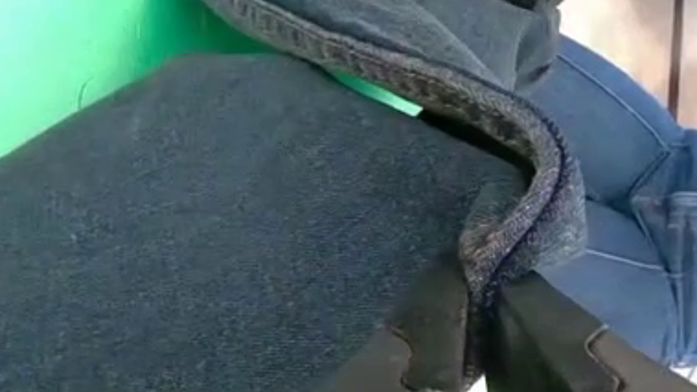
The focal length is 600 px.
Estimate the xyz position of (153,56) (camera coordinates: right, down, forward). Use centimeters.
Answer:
(-9.3, -6.7, 29.0)

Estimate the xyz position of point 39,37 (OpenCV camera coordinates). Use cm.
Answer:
(-13.4, -6.9, 26.7)

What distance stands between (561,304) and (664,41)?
2.583 metres

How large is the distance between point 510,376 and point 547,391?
0.014 metres

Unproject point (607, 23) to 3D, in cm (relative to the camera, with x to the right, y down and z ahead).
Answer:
(93.3, -62.3, 204.2)

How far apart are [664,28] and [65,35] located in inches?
98.64

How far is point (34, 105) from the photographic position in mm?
263

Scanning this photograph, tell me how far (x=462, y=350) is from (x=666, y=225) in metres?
0.756

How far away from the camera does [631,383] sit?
0.057 m

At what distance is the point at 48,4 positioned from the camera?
27.0cm

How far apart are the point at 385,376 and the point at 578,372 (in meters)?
0.020

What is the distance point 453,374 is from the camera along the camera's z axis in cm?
6.2

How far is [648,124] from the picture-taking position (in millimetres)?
776

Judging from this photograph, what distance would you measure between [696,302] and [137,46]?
0.666m

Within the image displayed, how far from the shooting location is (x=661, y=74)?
2210 millimetres

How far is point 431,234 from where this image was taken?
0.501 ft

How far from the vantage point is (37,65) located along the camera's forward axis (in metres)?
0.266

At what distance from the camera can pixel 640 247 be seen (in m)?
0.698
